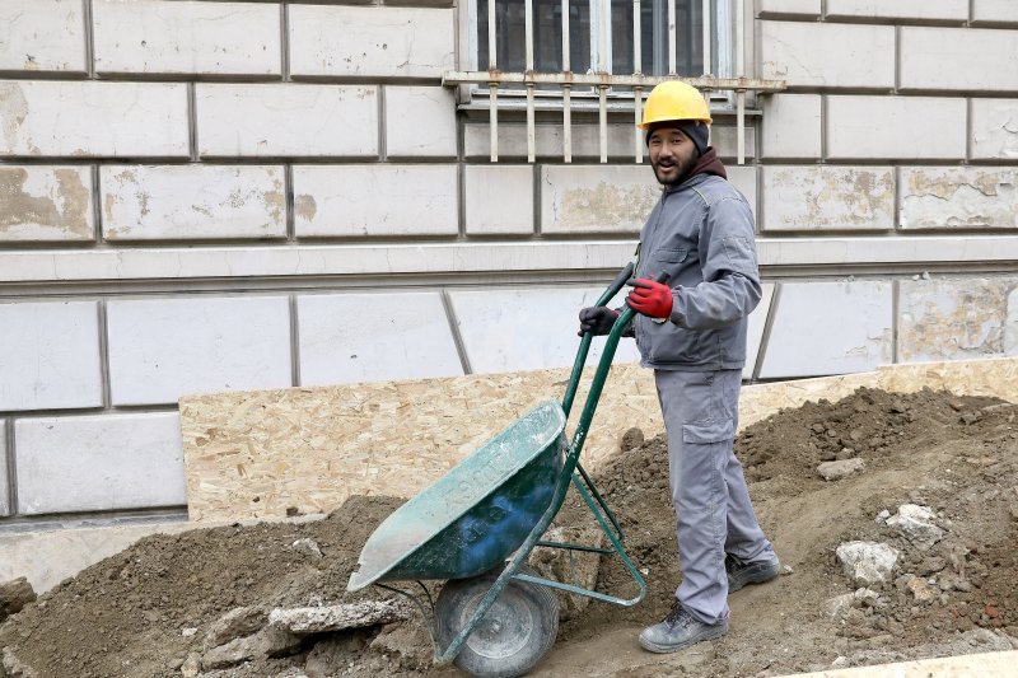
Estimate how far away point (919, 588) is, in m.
3.760
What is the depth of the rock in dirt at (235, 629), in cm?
427.0
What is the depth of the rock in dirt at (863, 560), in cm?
390.2
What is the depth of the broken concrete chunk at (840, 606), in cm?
377.0
